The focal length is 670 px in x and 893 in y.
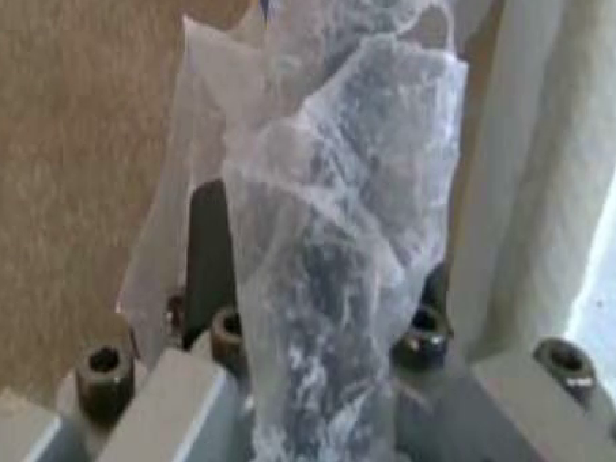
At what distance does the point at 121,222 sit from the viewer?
354mm

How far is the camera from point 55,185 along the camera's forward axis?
347mm

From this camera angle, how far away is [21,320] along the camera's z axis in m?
0.305

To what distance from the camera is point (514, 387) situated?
0.292 ft

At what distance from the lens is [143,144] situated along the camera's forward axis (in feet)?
1.268

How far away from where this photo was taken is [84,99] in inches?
15.13

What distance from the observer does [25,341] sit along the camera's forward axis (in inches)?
11.82
